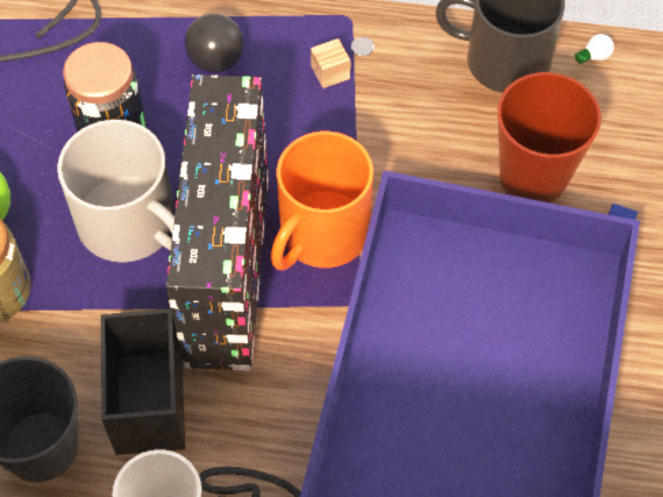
How far is the bulb seen at (595, 49) from me, looking through this camera, in cm? No need to be exact. Number only.
128
I'd like the distance from the camera to the cup seen at (543, 128). Report lengths in cm. No need to be exact. Number only.
121
Quick one: depth of pixel (97, 326), in cm? No need to be exact. Number only.
115
How far is it from the bulb seen at (595, 49) over to pixel (422, 223), in cm? No need to be exact. Number only.
25
